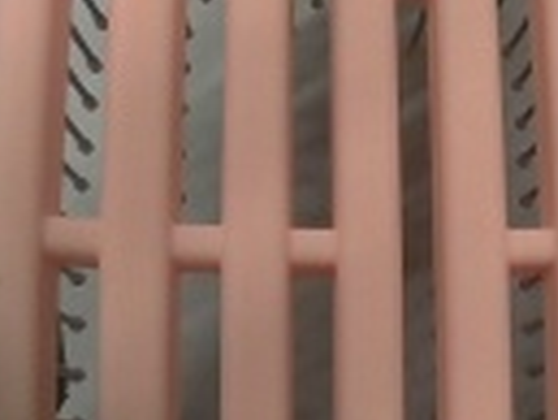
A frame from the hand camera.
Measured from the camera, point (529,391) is 0.099 m away.
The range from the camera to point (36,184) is 0.072 m.
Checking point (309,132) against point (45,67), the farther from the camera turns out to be point (309,132).
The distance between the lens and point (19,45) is 0.076 m.
